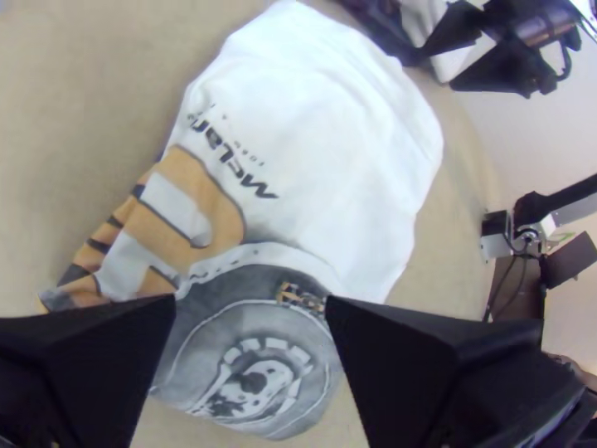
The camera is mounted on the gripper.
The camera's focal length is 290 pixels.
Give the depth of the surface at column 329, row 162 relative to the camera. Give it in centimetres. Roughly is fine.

Around 18 cm.

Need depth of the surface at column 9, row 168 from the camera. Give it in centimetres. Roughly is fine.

Around 11 cm.

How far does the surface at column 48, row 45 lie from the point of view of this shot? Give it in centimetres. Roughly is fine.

Around 13 cm.

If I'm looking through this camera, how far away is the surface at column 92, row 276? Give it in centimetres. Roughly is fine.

Around 10 cm.

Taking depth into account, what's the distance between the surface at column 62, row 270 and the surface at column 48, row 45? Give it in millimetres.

Around 186 mm.

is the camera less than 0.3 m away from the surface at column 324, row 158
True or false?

True.

